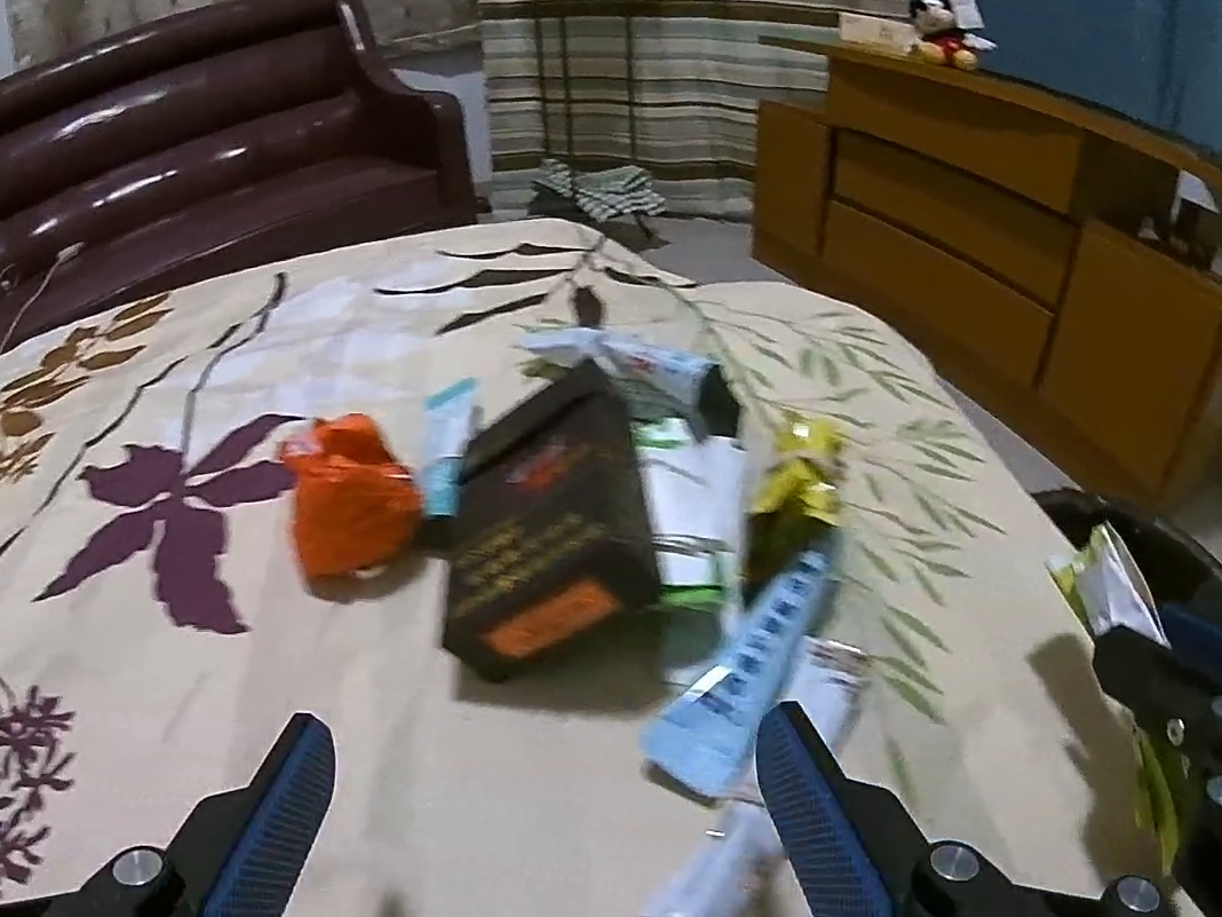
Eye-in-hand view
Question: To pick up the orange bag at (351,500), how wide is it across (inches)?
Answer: 1.4 inches

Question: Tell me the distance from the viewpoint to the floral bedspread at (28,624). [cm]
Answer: 20.2 centimetres

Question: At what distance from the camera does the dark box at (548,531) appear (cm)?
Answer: 16.9 centimetres

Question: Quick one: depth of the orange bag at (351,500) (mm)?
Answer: 195 millimetres

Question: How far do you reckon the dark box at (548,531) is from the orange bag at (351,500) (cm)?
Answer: 6.2 centimetres

